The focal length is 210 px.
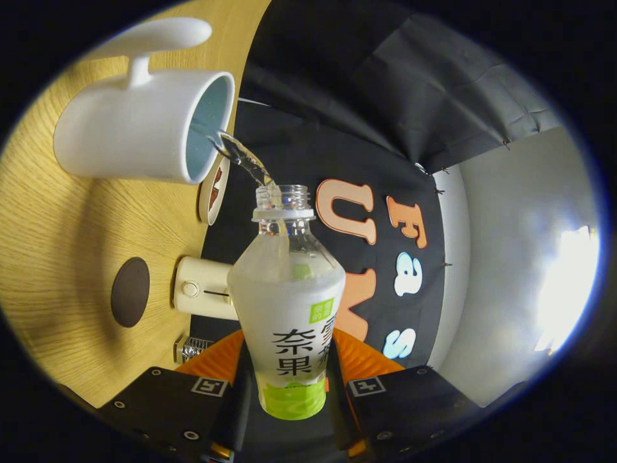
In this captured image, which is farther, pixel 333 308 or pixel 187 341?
pixel 187 341

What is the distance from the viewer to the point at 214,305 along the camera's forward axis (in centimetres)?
32.1

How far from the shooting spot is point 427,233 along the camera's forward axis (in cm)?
111.6

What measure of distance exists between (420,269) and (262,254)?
1115 millimetres

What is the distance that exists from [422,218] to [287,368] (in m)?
1.257

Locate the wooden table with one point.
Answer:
[47, 244]

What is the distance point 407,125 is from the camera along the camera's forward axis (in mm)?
864

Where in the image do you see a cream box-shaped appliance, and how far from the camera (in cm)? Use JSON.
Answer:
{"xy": [202, 288], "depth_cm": 31.3}

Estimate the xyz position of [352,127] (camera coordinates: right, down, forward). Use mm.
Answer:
(232, -599, 928)

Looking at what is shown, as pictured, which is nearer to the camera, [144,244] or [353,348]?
[353,348]

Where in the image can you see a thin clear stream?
[243, 157]

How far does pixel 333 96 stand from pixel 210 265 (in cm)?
89.9

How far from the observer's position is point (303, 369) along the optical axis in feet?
0.302

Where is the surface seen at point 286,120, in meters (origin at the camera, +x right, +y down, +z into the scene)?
(-0.092, -0.602, 0.863)

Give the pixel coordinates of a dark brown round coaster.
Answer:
[130, 292]

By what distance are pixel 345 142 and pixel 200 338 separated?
1.139 m

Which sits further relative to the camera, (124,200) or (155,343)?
(155,343)

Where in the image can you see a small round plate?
(213, 190)

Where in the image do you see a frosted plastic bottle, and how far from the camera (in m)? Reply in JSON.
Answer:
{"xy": [288, 303], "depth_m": 0.078}

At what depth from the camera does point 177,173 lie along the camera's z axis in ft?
0.222

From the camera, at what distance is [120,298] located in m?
0.126

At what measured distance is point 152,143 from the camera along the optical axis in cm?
5.1

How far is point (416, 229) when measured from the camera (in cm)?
106.0
